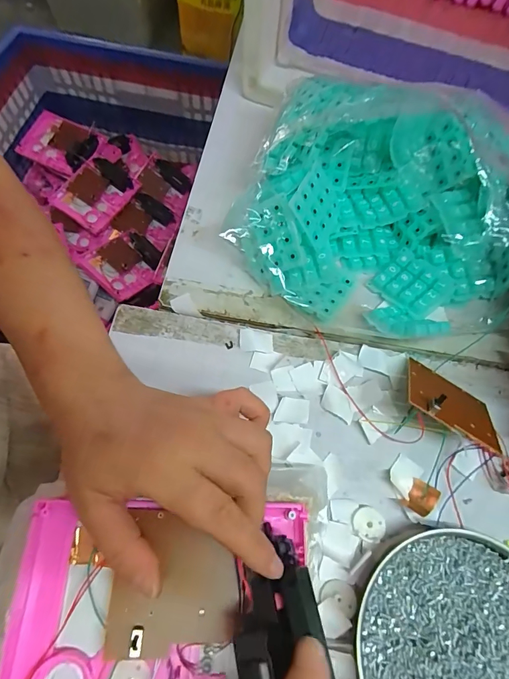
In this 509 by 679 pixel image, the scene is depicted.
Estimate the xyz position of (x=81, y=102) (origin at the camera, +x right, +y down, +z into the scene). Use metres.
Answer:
(-0.453, -0.620, 1.028)

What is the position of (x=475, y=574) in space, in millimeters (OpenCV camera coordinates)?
(148, 158, 253)

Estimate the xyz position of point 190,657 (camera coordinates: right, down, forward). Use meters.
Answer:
(-0.036, 0.181, 0.214)

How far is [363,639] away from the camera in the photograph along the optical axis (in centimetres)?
23.3

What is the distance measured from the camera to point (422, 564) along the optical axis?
0.836 feet

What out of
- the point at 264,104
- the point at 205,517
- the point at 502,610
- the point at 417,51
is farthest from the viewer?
the point at 417,51

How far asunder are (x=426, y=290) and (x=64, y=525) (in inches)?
12.45

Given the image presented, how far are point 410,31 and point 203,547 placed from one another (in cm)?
65.1

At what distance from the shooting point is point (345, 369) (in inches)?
12.53

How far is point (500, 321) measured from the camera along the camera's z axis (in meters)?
0.32

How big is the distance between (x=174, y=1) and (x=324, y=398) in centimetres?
161.3

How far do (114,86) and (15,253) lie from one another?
928 millimetres

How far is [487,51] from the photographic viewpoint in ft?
1.70

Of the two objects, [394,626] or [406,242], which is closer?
[394,626]

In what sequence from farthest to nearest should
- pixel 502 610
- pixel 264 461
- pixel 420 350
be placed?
pixel 420 350, pixel 502 610, pixel 264 461

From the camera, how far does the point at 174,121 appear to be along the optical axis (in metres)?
1.01

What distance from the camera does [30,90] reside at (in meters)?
0.96

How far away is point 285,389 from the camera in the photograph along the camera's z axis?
311 mm

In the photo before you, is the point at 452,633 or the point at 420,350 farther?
the point at 420,350

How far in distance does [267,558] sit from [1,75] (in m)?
1.23

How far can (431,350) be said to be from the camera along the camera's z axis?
0.33 m

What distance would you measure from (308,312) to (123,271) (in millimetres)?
613

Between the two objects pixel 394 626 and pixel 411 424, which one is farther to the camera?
pixel 411 424
